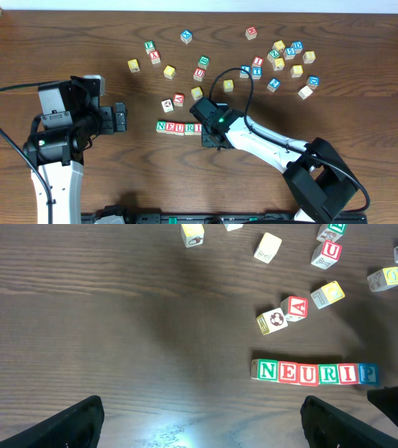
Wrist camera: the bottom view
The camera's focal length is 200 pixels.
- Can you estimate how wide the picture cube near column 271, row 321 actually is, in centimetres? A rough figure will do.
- ~4 centimetres.
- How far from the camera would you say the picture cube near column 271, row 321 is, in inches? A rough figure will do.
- ~12 inches.
